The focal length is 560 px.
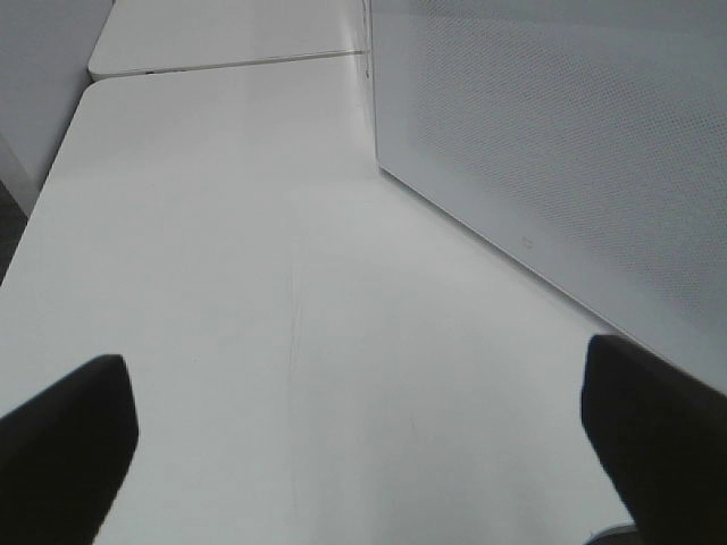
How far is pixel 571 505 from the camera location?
0.341m

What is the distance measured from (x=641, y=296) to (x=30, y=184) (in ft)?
2.042

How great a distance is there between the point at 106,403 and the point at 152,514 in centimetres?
29.4

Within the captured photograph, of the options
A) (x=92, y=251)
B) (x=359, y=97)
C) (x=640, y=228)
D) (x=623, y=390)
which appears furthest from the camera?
(x=359, y=97)

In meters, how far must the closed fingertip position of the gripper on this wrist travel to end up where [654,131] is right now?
0.267

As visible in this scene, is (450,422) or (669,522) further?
(450,422)

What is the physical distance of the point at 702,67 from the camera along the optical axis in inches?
10.77

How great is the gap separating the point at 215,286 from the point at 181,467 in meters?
0.153

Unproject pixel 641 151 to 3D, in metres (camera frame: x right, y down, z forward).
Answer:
(0.161, -0.055, 0.325)

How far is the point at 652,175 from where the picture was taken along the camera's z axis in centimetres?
32.6

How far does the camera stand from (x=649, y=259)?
0.360m

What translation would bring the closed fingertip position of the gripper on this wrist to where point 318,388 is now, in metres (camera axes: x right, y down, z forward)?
(-0.031, 0.070, 0.285)

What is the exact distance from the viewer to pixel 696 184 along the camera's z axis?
12.09 inches

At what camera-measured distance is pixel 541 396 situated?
0.390m

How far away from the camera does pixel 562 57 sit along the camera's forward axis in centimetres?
33.4

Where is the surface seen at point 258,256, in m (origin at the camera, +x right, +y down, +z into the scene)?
(-0.092, 0.007, 0.499)

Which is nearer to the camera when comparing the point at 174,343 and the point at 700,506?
the point at 700,506

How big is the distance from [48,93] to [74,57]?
0.337 ft

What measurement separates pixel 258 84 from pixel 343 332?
0.391 metres

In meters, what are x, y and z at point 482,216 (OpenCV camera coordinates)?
(0.104, -0.027, 0.483)

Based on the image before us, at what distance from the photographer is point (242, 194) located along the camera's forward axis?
0.558 meters

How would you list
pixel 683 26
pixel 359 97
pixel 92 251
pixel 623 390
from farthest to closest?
1. pixel 359 97
2. pixel 92 251
3. pixel 683 26
4. pixel 623 390

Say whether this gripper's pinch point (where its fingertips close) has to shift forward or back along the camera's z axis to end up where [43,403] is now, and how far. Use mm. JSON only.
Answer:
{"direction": "back", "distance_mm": 25}

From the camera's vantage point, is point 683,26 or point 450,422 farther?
point 450,422

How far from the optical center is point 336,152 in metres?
0.591

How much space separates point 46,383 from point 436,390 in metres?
0.291

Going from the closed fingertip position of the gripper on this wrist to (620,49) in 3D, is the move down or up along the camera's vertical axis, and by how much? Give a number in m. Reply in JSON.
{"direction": "up", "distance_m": 0.138}
